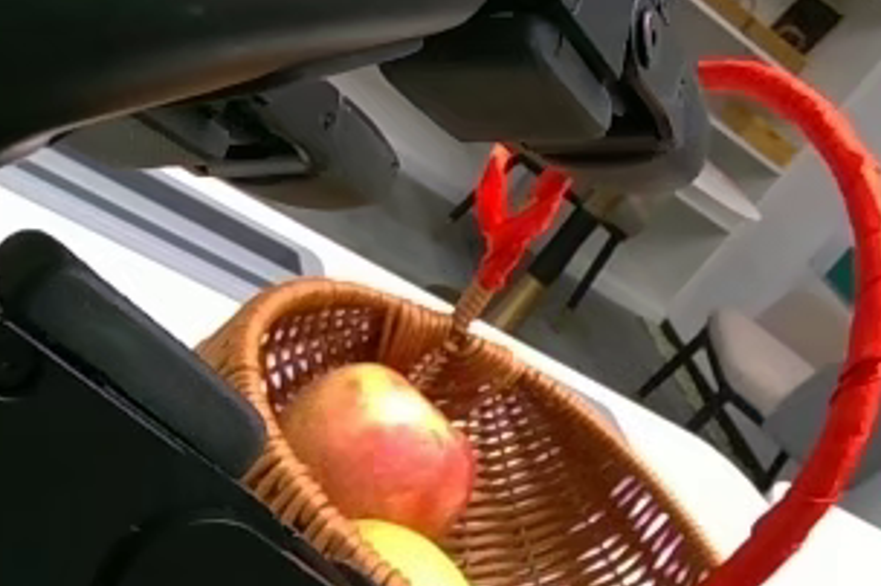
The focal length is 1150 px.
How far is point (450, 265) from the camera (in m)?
3.283
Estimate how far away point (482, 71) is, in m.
0.125
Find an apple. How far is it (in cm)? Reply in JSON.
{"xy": [386, 454], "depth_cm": 32.0}
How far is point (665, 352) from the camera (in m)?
4.074
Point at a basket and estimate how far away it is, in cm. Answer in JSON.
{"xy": [578, 555], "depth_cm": 41.1}
